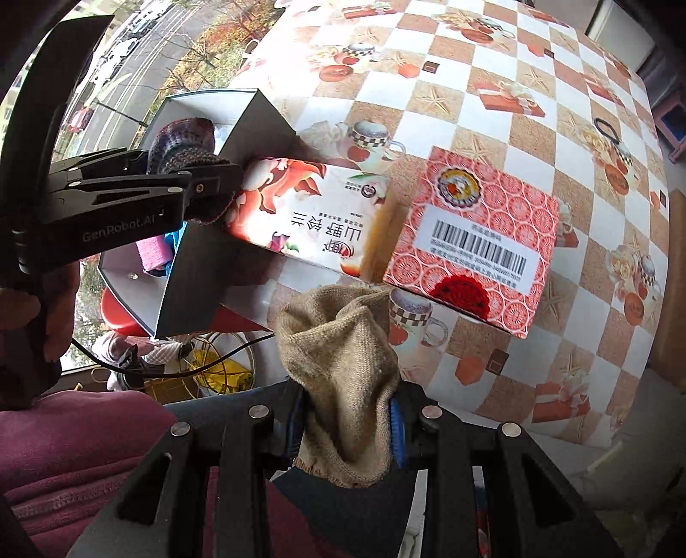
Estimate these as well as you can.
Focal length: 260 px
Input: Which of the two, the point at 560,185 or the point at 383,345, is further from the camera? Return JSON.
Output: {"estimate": "point at 560,185"}
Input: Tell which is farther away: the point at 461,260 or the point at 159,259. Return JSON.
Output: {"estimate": "point at 159,259"}
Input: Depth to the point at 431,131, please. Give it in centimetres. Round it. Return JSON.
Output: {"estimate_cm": 25}
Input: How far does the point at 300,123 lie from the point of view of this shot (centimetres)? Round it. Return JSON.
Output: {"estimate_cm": 29}
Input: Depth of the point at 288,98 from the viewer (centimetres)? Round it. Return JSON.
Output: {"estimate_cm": 30}
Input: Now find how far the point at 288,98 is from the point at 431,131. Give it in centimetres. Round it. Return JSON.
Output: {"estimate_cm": 21}
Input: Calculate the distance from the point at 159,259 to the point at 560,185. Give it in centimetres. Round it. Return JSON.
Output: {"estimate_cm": 49}
